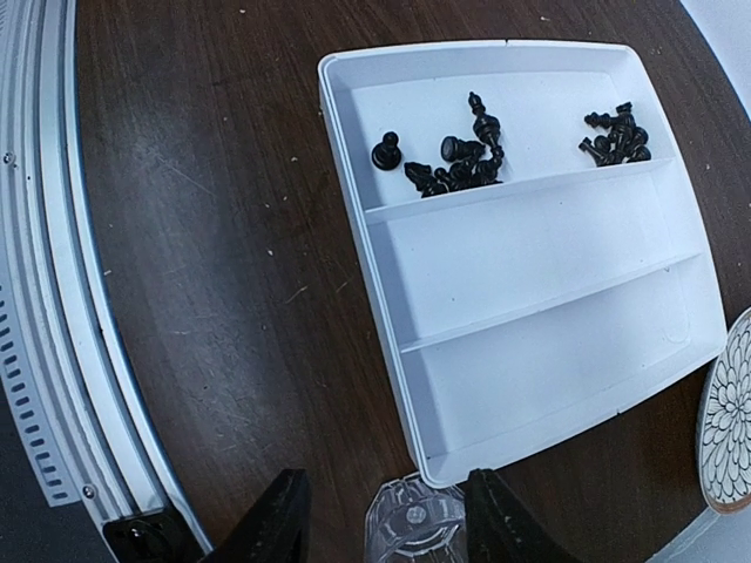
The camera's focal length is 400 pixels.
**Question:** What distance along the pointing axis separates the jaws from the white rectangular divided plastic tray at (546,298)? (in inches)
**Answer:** Something like 6.7 in.

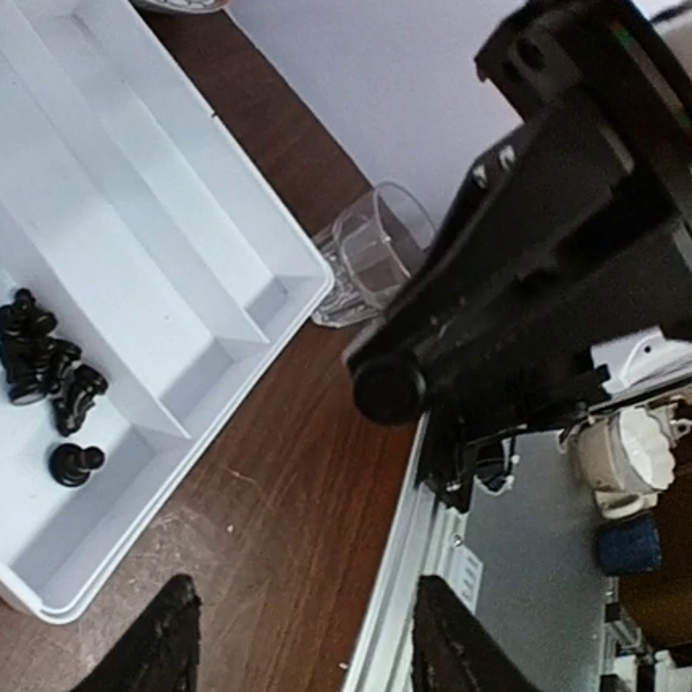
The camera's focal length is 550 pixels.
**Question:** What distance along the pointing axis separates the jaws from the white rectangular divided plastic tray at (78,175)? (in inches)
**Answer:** Something like 8.9 in.

